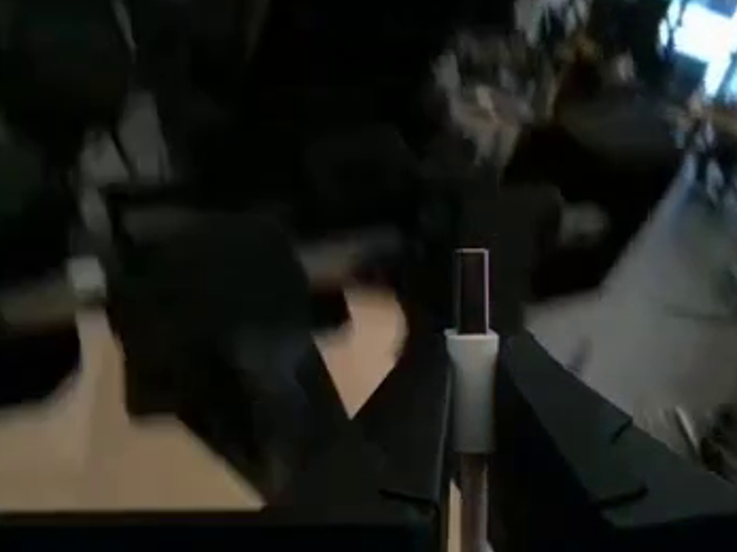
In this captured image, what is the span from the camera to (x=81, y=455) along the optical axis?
0.350 m

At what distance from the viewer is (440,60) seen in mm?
151

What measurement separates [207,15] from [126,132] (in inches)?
14.94

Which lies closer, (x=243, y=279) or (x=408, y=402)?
(x=408, y=402)

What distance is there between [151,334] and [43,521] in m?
0.102

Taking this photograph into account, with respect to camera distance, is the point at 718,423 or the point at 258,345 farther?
the point at 718,423

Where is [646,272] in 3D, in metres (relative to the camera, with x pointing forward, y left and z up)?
(3.821, -1.590, 0.018)

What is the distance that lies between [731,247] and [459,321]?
15.267 feet

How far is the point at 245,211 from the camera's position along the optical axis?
0.145 meters

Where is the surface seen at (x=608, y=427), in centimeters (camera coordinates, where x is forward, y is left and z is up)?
(7.1, -2.5, -1.6)

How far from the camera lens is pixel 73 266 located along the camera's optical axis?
137 millimetres

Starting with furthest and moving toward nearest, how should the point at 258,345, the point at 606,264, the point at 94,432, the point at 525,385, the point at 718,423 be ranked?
the point at 718,423 → the point at 94,432 → the point at 606,264 → the point at 258,345 → the point at 525,385

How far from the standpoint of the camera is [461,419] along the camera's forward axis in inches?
3.61

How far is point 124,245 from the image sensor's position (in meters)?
0.135

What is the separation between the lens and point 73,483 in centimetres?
33.3

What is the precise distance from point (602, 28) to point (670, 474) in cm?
425.7

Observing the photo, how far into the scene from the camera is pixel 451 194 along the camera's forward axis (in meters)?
0.160

